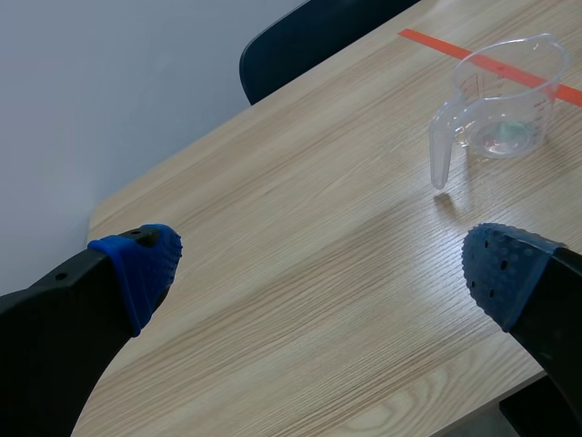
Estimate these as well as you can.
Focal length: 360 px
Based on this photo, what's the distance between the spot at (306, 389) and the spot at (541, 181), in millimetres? 289 millimeters
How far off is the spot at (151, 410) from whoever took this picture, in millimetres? 354 millimeters
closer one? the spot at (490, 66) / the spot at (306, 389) The spot at (306, 389)
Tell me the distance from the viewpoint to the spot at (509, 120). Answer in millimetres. 321 millimeters
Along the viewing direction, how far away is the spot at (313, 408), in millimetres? 293 millimeters
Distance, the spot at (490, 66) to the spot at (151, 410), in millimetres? 488 millimeters
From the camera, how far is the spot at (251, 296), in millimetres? 392 millimeters
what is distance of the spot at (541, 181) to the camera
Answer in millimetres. 335 millimeters
